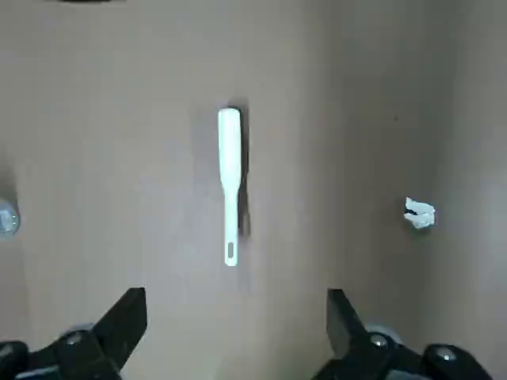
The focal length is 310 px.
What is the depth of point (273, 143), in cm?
58.5
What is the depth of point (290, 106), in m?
0.573
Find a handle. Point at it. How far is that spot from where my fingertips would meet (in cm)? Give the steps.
Where the fingertips would meet: pixel (238, 294), depth ≈ 15.6 cm
Handle: pixel (231, 199), depth ≈ 58.3 cm
Ahead = object depth - fingertip depth = 58.3 - 15.6 = 42.7 cm
Right of the fingertips ≈ -3.5 cm
Down from the fingertips ≈ -4.0 cm
Distance = sqrt(ahead^2 + right^2 + down^2) = sqrt(42.7^2 + (-3.5)^2 + (-4.0)^2) = 43.0 cm
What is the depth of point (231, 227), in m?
0.595
